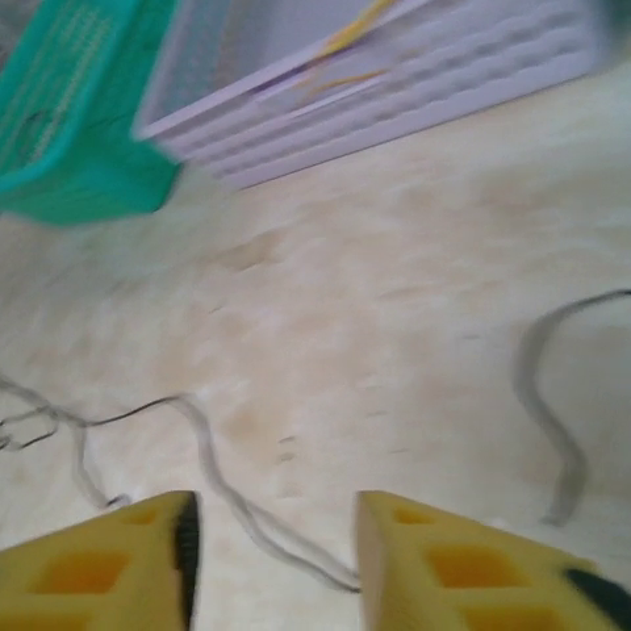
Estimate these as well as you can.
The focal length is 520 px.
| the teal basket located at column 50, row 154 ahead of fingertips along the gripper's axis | 27.8 cm |
